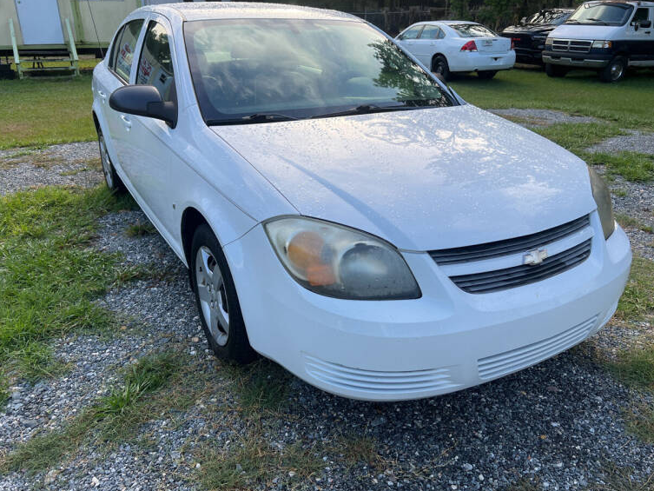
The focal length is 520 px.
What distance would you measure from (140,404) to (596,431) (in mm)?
1902

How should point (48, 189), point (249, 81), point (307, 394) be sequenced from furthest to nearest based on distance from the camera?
point (48, 189) → point (249, 81) → point (307, 394)

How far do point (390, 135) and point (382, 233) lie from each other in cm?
86

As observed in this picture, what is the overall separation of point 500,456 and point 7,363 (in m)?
2.29

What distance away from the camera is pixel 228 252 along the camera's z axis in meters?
2.09

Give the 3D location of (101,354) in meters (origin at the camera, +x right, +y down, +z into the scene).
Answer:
(-1.12, 0.54, 2.60)

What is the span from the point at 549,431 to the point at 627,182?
12.8ft

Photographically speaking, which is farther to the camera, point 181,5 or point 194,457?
point 181,5

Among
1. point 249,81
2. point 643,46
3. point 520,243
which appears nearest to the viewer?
point 520,243

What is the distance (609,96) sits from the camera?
36.4 feet

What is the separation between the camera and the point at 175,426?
215cm

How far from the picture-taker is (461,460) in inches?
78.7

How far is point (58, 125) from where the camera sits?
816 centimetres

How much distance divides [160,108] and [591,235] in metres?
2.09

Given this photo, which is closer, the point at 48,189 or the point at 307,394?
the point at 307,394

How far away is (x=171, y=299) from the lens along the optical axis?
312 cm

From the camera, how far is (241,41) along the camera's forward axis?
2921 mm

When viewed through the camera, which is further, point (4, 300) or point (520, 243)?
point (4, 300)

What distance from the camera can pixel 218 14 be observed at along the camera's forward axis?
312 cm

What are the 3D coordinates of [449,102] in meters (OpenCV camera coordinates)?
(0.74, -0.87, 3.19)

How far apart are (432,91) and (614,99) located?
924cm

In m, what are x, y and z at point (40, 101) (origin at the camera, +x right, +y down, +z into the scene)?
(-5.70, -2.87, 10.45)

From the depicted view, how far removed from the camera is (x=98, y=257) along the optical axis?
11.8 feet
